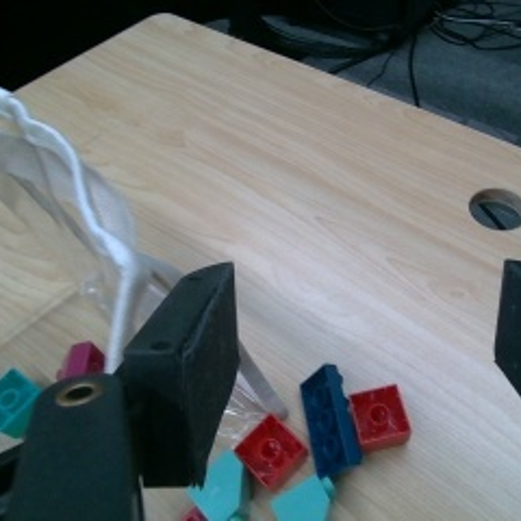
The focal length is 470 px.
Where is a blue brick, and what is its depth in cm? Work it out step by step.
Pixel: (333, 441)
Edge pixels: (315, 372), (341, 471)
Span in the image = sqrt((341 - 315)^2 + (471 - 372)^2) = 102 px
True span ≈ 6.1 cm
Depth = focal length * true span / span in the image = 470 * 6.1 / 102 = 28.1 cm
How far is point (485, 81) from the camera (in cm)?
159.0
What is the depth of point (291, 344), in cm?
34.0
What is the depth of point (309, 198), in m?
0.425
